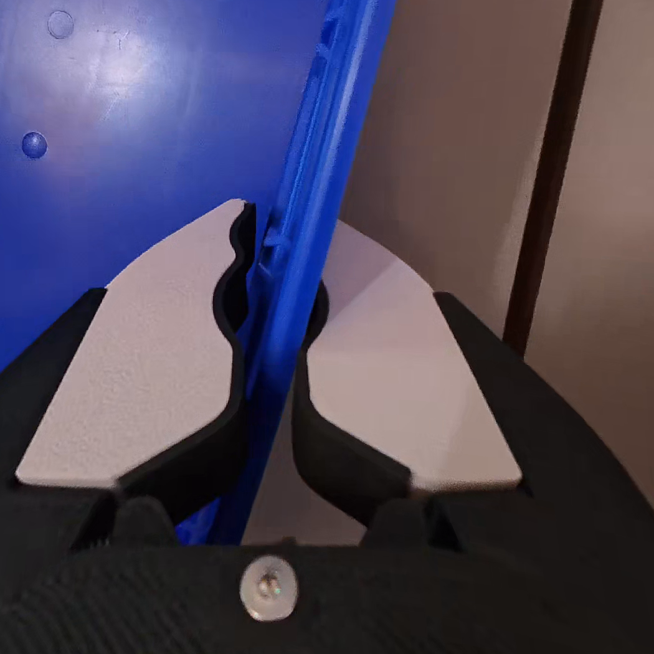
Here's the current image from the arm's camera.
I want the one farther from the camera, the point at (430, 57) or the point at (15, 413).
The point at (430, 57).
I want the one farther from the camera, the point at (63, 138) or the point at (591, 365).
The point at (591, 365).
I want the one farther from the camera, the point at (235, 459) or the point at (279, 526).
The point at (279, 526).
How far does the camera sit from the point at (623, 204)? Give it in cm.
About 22.7 centimeters.
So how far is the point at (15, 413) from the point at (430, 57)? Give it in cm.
About 17.9 centimeters.
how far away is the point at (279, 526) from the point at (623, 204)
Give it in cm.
About 20.4 centimeters.
